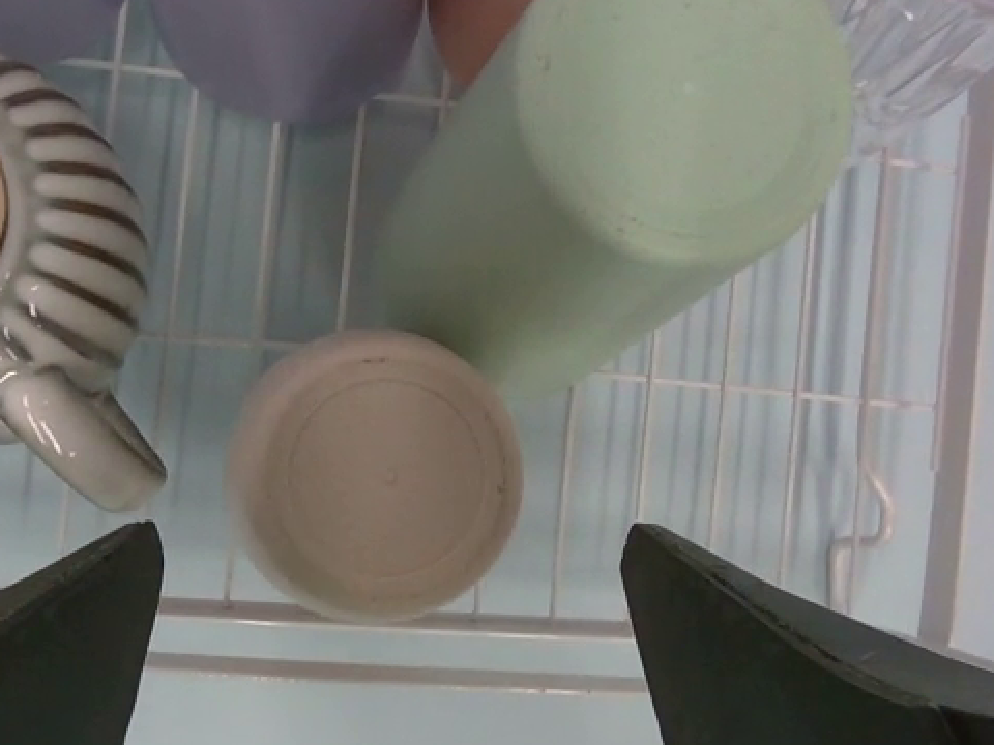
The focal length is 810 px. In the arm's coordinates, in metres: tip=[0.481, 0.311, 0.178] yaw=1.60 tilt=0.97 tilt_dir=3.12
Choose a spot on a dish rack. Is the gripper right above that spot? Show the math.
Dish rack: pixel (790, 423)
Going straight down, the gripper lands at: (389, 539)
Gap right in the image ~ 0.164 m
Gap up in the image ~ 0.039 m
Image right, in the arm's axes = (cos(yaw), sin(yaw)) = (cos(1.60), sin(1.60)) = (-0.029, 1.000)
Image up, in the arm's axes = (-sin(yaw), cos(yaw)) = (-1.000, -0.029)
Move = gap right * image right + gap up * image up = 0.164 * (-0.029, 1.000) + 0.039 * (-1.000, -0.029) = (-0.044, 0.163) m
New position = tip + move = (0.481, 0.311) + (-0.044, 0.163) = (0.437, 0.474) m
Distance to move = sqrt((-0.044)**2 + 0.163**2) = 0.169 m
Lined up (within 0.02 m)? 0.169 >= 0.02, so no
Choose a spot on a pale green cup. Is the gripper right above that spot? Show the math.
Pale green cup: pixel (647, 135)
Going straight down, the gripper lands at: (389, 539)
Gap right in the image ~ 0.042 m
Gap up in the image ~ 0.067 m
Image right, in the arm's axes = (cos(yaw), sin(yaw)) = (cos(1.60), sin(1.60)) = (-0.029, 1.000)
Image up, in the arm's axes = (-sin(yaw), cos(yaw)) = (-1.000, -0.029)
Move = gap right * image right + gap up * image up = 0.042 * (-0.029, 1.000) + 0.067 * (-1.000, -0.029) = (-0.068, 0.040) m
New position = tip + move = (0.481, 0.311) + (-0.068, 0.040) = (0.413, 0.351) m
Distance to move = sqrt((-0.068)**2 + 0.040**2) = 0.079 m
Lined up (within 0.02 m)? 0.079 >= 0.02, so no
